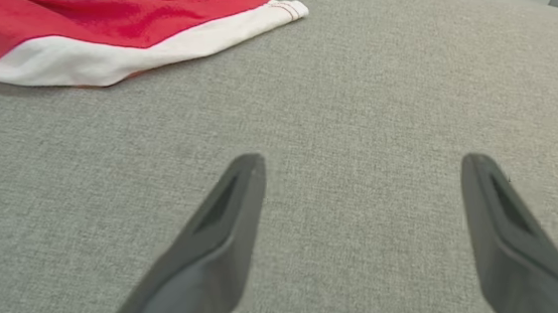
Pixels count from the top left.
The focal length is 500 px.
Distance of point (x=371, y=240) from the lens in mm? Answer: 221 mm
How far into the scene is point (x=333, y=208), counting from the camera in mm? Answer: 231 mm
distance from camera to point (x=539, y=117) in mm? Answer: 291 mm
how far between point (x=371, y=240) and point (x=161, y=237)
Use mm. Answer: 91 mm
Depth check: which is nearer the camera, point (x=181, y=19) or point (x=135, y=268)? Answer: Point (x=135, y=268)
From the camera's point of view, which is nearer: point (x=161, y=237) or point (x=275, y=31)? Answer: Point (x=161, y=237)
